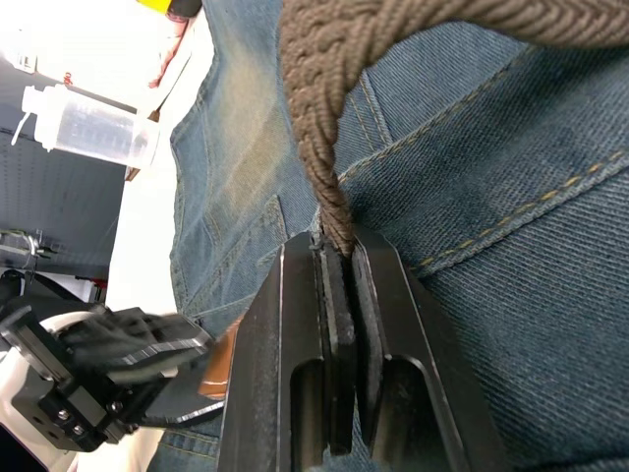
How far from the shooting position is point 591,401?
0.216 ft

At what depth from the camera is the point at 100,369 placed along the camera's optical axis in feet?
0.555

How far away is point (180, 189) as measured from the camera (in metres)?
0.402

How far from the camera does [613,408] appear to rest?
63mm

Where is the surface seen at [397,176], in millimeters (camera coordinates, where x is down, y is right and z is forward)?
(-15, 23, 107)

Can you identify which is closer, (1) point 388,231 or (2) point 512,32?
(2) point 512,32

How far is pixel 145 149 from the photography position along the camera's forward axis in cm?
55.8

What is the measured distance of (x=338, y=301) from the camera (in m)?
0.067

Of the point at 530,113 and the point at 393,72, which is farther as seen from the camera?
the point at 393,72

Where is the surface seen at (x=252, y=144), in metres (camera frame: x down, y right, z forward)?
(-0.056, -0.039, 0.245)

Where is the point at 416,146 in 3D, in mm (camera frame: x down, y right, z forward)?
(-24, 28, 105)

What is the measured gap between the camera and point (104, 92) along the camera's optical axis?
71.8cm

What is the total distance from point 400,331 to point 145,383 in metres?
0.166

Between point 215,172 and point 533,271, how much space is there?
0.879ft

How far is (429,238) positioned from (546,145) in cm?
3.2

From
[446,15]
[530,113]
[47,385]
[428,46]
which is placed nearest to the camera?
[446,15]

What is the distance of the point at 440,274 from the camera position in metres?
0.091

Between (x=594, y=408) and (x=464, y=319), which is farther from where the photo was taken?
(x=464, y=319)

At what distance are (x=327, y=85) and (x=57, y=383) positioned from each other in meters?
0.185

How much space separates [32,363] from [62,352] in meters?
0.012

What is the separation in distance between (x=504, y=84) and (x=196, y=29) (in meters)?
0.547

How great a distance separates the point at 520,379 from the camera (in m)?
0.075

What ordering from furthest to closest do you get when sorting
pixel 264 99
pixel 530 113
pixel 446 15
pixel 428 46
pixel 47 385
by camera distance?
pixel 264 99
pixel 47 385
pixel 428 46
pixel 530 113
pixel 446 15
